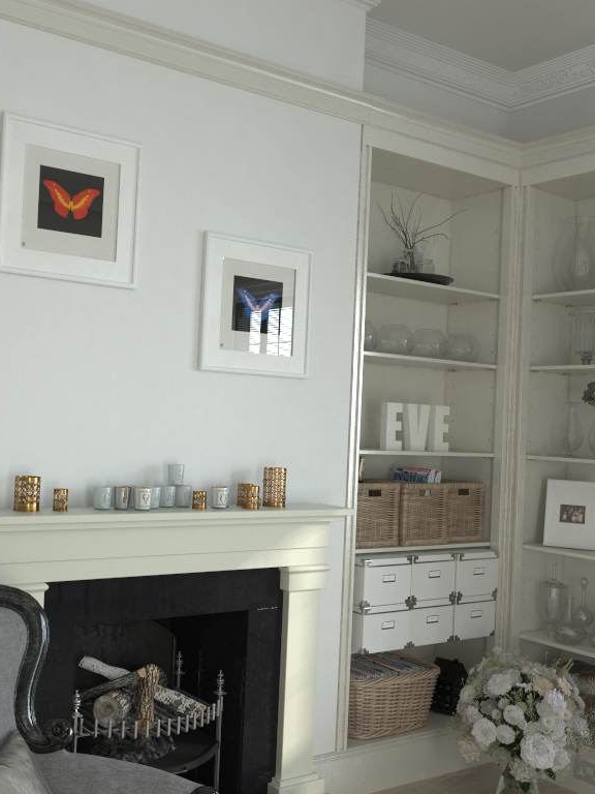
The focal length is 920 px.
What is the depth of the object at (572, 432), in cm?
421.8
